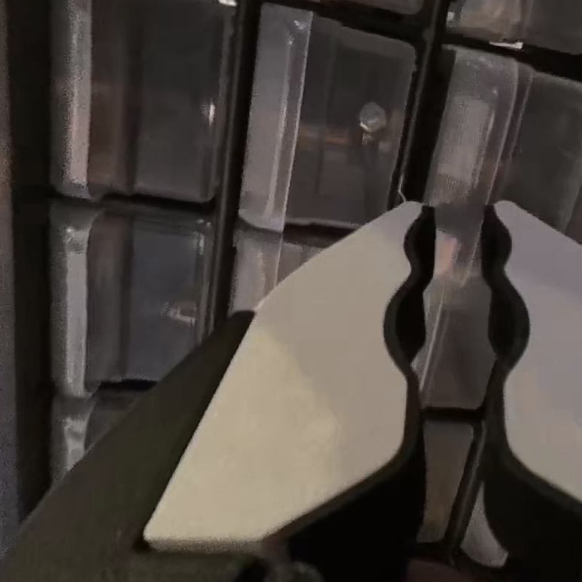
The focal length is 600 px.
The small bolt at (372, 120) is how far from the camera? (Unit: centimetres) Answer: 16.2 cm
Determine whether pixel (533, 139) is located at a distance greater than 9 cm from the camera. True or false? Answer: true
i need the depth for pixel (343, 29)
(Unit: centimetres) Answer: 15.2 cm
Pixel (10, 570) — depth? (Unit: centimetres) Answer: 7.2 cm
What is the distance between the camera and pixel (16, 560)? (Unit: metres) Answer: 0.072 m
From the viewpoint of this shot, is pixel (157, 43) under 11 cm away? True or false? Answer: false
